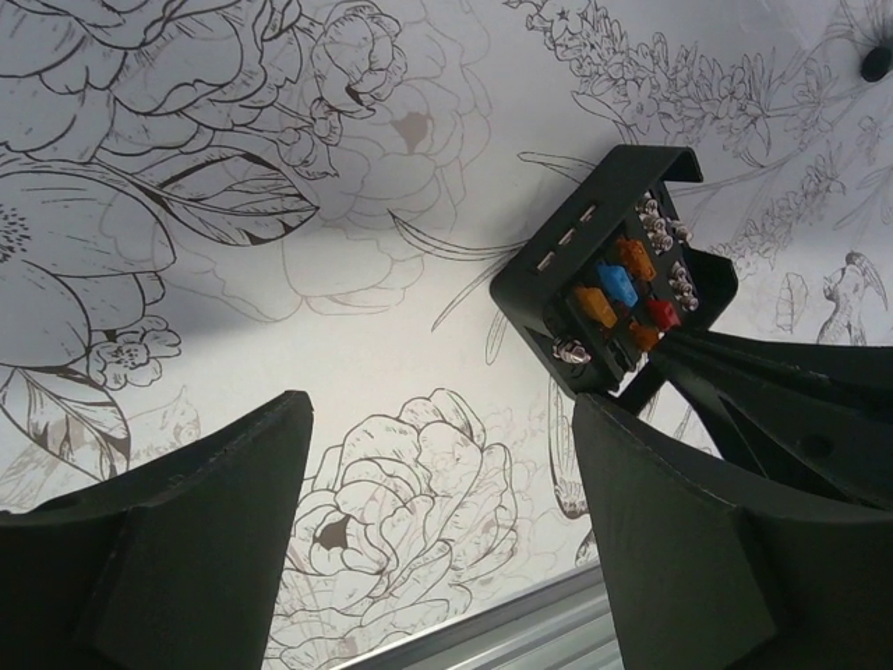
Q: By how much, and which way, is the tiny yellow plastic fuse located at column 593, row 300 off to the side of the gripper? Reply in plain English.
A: Laterally, the tiny yellow plastic fuse located at column 593, row 300 lies away from the gripper tips by 6.0 cm to the right.
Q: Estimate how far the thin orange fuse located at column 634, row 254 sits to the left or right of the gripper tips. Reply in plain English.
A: Relative to the jaws, the side-to-side position of the thin orange fuse located at column 634, row 254 is 7.7 cm to the right.
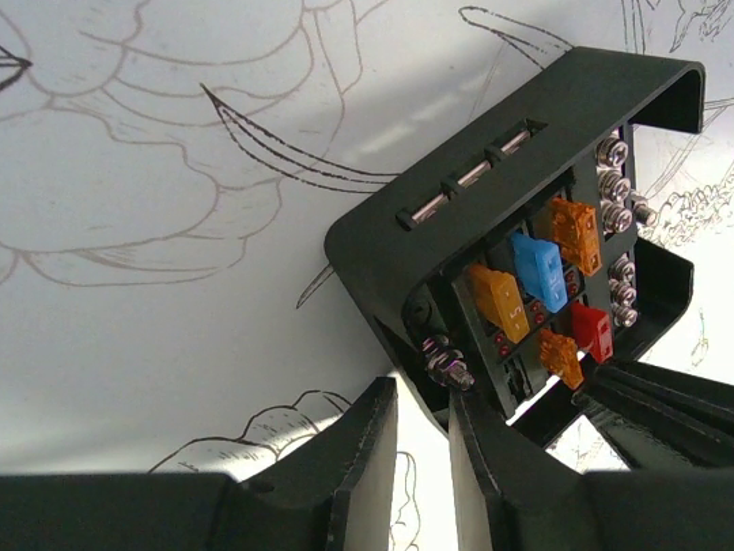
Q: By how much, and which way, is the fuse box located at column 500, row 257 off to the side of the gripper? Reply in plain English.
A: Laterally, the fuse box located at column 500, row 257 lies away from the gripper tips by 2.2 cm to the right.
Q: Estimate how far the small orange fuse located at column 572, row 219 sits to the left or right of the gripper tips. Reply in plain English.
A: Relative to the jaws, the side-to-side position of the small orange fuse located at column 572, row 219 is 3.9 cm to the right.
